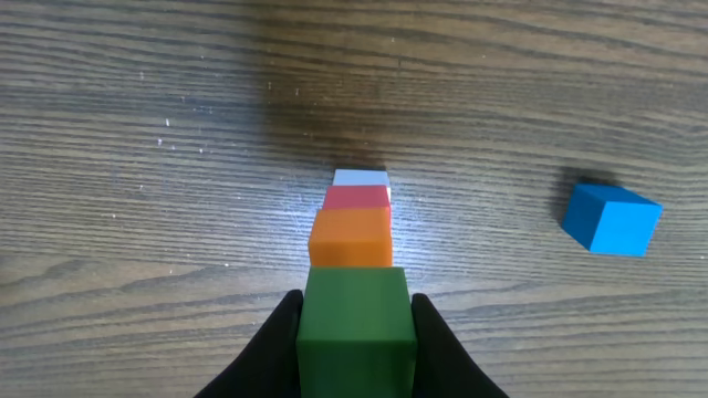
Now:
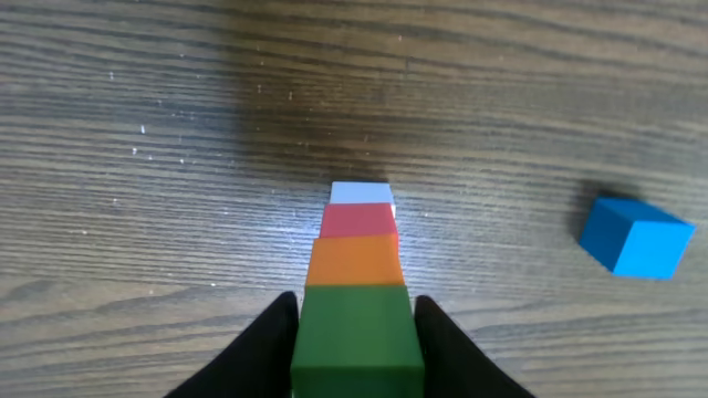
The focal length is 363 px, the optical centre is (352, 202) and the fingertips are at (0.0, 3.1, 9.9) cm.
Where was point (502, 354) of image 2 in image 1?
[494, 334]
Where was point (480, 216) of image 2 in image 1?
[469, 201]
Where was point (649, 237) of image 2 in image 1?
[620, 215]
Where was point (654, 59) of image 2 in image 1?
[622, 56]
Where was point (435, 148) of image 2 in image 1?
[426, 138]
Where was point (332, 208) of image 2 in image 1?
[334, 188]
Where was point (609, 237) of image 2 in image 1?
[586, 219]
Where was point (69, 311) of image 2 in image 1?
[97, 289]
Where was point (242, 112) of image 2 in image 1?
[255, 106]
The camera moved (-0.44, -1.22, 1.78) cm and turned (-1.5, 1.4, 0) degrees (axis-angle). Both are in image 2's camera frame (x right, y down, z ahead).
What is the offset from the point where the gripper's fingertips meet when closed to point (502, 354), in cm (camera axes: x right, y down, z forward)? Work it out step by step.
Same point in image 1: (494, 334)
Lens distortion: small
Without the rotation = (494, 334) rotated by (1.5, -1.4, 0) degrees = (483, 322)
Disparity in y = 322 - 354 = -32 px
Pixels from centre = 322 - 202 = 120 px
Depth = (focal length · move down - pixels from centre · move ahead) / disparity = (363 · (-1.22) - 120 · 1.78) / (-32) = (-442.86 - 213.6) / (-32) = -656.46 / (-32) = 20.5 cm
Right of the camera = (x - centre x) · depth / focal length = (502 - 352) · 20.5 / 363 = 8.5 cm
Down from the camera = (y - centre y) · depth / focal length = (354 - 202) · 20.5 / 363 = 8.6 cm
Offset = (right, down, depth) - fingertips = (8.5, 8.6, 20.5) - (0.0, 3.1, 9.9) = (8.5, 5.5, 10.6) cm
Between the fingers? no
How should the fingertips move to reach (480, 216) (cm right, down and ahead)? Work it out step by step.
Same point in image 1: (469, 201)
Lens distortion: small
Without the rotation = (469, 201) rotated by (1.5, -1.4, 0) degrees = (459, 192)
Disparity in y = 192 - 216 = -24 px
Pixels from centre = 192 - 202 = -10 px
Depth = (focal length · move down - pixels from centre · move ahead) / disparity = (363 · (-1.22) - (-10) · 1.78) / (-24) = (-442.86 - (-17.8)) / (-24) = -425.06 / (-24) = 17.7 cm
Right of the camera = (x - centre x) · depth / focal length = (480 - 352) · 17.7 / 363 = 6.2 cm
Down from the camera = (y - centre y) · depth / focal length = (216 - 202) · 17.7 / 363 = 0.7 cm
Offset = (right, down, depth) - fingertips = (6.2, 0.7, 17.7) - (0.0, 3.1, 9.9) = (6.2, -2.4, 7.8) cm
Between the fingers? no
